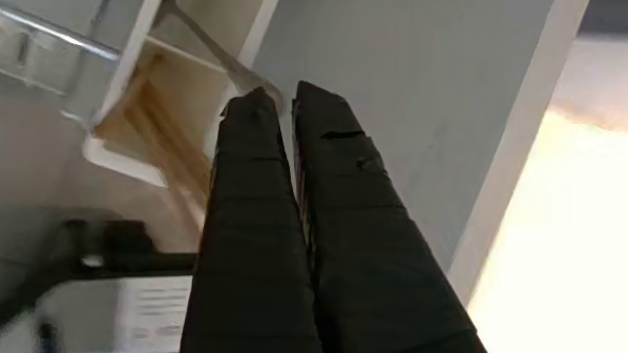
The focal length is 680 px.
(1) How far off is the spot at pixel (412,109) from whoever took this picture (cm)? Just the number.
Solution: 30.0
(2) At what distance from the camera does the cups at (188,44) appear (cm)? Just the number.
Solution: 42.9
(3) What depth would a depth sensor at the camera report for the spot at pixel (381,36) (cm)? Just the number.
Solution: 34.6
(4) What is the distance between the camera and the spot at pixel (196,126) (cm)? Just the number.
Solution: 42.3
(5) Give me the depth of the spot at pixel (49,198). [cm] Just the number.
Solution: 95.0
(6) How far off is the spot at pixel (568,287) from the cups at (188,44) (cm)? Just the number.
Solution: 119.5
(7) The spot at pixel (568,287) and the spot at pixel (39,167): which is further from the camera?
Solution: spot at pixel (568,287)
